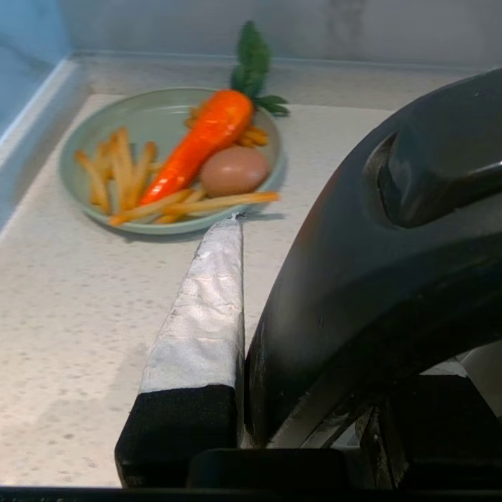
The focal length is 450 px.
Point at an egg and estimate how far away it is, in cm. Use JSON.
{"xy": [235, 171], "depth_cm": 36.7}
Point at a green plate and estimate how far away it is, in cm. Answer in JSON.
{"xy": [151, 112], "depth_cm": 46.5}
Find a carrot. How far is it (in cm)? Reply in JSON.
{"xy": [225, 112], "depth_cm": 40.2}
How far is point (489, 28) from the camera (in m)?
0.425
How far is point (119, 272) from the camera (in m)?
0.351
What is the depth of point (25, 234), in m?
0.376
